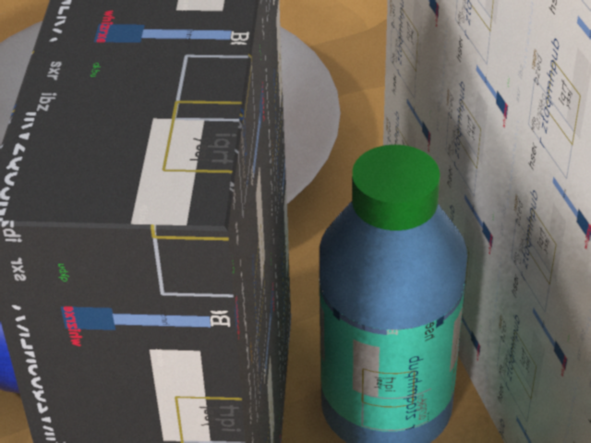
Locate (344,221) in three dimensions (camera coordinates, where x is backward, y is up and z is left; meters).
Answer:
(-0.462, 0.000, -0.017)

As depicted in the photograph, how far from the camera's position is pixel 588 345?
41.5 centimetres

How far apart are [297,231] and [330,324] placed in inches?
5.13

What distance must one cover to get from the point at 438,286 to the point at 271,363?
64mm

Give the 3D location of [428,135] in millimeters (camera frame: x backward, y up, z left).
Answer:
(-522, 34, -53)

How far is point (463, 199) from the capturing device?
0.499m

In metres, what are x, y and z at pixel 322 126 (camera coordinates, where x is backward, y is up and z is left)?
(-0.630, 0.045, -0.013)

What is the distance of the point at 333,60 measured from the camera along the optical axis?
2.297 ft

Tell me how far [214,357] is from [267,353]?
98 mm

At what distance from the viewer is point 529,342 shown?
0.465m

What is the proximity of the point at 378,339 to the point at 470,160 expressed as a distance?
2.93 inches

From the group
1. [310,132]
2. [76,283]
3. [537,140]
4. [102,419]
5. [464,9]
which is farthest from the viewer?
[310,132]

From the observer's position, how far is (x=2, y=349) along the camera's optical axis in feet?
1.639

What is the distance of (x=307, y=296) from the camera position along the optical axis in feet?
1.894

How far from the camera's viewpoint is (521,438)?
49.7 cm

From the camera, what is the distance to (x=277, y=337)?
48.4 centimetres

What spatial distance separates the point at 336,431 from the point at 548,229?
0.143 m

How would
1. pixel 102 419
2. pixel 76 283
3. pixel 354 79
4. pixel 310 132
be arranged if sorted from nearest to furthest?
pixel 76 283, pixel 102 419, pixel 310 132, pixel 354 79

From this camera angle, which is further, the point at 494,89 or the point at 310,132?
the point at 310,132

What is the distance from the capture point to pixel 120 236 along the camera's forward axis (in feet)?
1.020

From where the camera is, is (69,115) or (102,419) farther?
(102,419)

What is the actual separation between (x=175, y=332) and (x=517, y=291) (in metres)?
0.171

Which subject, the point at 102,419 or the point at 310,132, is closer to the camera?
the point at 102,419
